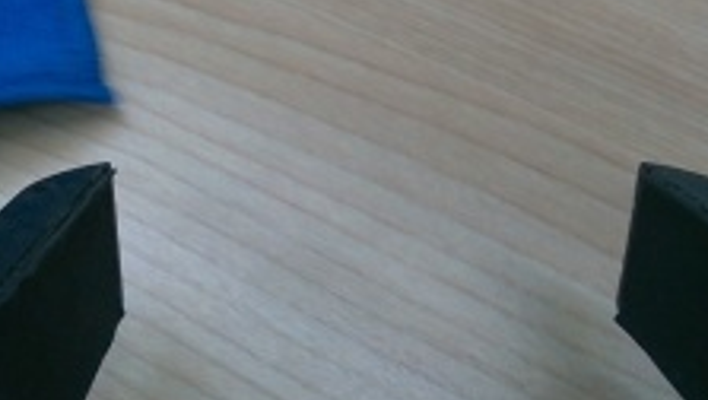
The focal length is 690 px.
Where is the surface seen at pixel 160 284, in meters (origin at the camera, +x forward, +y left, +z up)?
(0.124, 0.035, -0.015)

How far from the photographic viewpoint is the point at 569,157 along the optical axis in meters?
0.137

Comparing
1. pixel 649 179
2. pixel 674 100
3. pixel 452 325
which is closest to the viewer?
pixel 649 179

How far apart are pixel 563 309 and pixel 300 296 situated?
46 millimetres

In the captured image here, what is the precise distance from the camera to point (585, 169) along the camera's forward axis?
0.136 meters

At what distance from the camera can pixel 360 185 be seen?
0.134 metres

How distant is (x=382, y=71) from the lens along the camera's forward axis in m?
0.146

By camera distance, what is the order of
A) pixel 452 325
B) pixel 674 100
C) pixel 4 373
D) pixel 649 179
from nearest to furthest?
pixel 4 373
pixel 649 179
pixel 452 325
pixel 674 100

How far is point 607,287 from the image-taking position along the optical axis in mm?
126

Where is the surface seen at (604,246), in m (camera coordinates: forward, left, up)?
(0.129, -0.045, -0.008)

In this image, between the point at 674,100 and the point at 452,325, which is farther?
the point at 674,100

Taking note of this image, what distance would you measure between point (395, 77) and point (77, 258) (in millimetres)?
85

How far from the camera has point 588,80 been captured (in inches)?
5.72

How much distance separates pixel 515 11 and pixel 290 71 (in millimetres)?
52

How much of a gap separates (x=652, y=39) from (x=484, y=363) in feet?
0.267

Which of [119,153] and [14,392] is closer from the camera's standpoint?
[14,392]

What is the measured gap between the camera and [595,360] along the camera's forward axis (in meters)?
0.120

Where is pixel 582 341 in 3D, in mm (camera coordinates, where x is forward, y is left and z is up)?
(121, -39, -24)

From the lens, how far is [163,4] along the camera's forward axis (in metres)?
0.153

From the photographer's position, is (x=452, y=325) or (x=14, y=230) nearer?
(x=14, y=230)

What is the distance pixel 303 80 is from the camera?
0.473ft

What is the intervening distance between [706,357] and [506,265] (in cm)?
4.7

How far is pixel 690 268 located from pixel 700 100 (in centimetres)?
7.4
